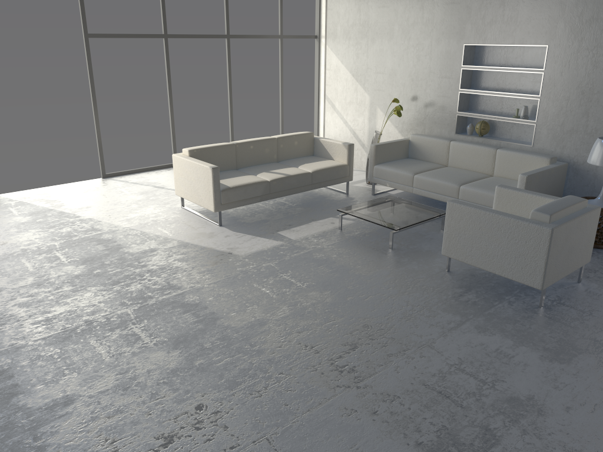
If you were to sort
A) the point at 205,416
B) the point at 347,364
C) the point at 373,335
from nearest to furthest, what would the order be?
the point at 205,416, the point at 347,364, the point at 373,335

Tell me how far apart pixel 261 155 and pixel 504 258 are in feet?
10.2

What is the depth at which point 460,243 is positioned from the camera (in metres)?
3.87

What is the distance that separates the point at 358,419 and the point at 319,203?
3.49 meters

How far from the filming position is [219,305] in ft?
11.8

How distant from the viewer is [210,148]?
5.45 m

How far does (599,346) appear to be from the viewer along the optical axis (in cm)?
312

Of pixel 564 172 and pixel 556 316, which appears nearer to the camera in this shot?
pixel 556 316

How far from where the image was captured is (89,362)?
2.95 metres

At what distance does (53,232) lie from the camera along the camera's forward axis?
193 inches

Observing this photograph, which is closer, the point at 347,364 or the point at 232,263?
the point at 347,364

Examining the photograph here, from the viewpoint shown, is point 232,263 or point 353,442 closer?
point 353,442

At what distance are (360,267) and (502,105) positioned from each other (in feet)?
9.37

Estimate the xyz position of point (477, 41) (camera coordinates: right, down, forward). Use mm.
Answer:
(1875, -1969, 5571)

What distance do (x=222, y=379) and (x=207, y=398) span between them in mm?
160

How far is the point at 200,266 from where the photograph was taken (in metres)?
4.19

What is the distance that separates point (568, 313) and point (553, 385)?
2.91 feet

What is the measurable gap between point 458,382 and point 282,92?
633 cm

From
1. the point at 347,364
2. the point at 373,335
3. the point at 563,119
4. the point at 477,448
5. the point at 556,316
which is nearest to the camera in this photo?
the point at 477,448

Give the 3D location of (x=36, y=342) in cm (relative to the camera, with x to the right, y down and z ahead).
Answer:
(-159, 70, 313)

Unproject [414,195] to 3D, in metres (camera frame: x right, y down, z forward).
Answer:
(1.33, -0.36, 6.12)

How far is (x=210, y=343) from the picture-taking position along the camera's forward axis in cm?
314

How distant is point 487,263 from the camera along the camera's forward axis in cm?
373
